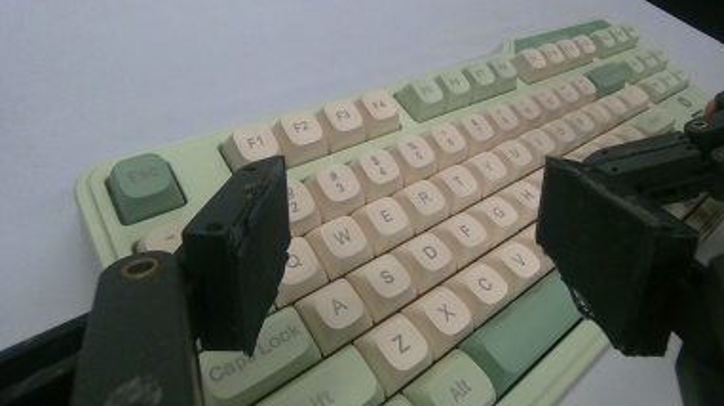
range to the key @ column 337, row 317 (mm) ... 119
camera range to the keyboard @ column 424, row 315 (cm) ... 12.7
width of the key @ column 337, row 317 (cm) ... 1.6
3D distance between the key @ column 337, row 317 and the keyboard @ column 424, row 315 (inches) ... 1.1
